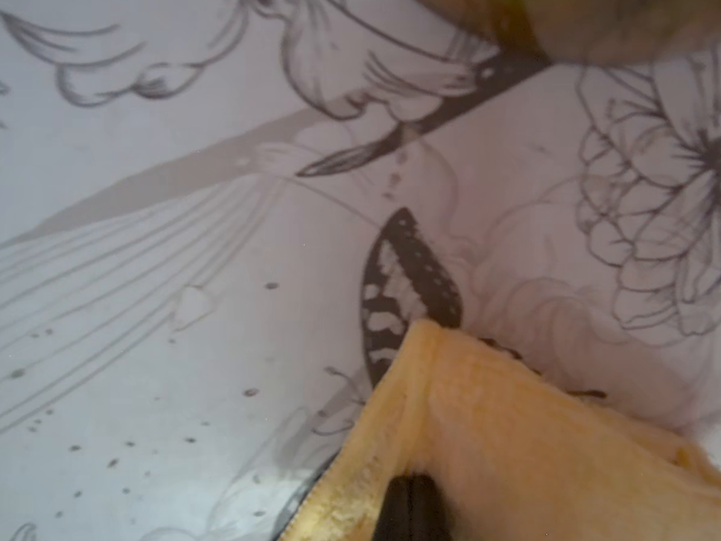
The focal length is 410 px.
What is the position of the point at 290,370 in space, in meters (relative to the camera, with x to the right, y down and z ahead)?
(-0.016, 0.022, 0.099)

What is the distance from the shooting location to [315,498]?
0.328 ft

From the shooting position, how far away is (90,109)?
0.091 metres

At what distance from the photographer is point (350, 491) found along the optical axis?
94mm

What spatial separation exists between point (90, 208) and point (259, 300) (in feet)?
0.130

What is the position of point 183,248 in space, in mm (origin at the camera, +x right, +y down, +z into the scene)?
(-38, -5, 95)

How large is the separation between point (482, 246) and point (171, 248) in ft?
0.227

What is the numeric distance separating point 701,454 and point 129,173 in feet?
0.485

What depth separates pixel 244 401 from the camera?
3.98 inches

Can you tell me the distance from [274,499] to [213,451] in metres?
0.019

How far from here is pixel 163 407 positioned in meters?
0.103

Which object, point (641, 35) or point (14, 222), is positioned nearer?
point (641, 35)

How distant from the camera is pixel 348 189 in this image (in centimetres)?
9.0

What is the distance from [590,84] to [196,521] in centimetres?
13.4

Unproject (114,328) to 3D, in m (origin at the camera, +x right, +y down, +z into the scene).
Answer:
(-0.055, 0.012, 0.100)

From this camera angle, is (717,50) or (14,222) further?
(14,222)

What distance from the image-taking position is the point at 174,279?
0.318 ft

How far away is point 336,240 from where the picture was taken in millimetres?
92

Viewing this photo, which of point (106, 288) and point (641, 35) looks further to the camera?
point (106, 288)

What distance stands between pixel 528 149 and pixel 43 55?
10.1cm

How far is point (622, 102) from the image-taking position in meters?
0.081
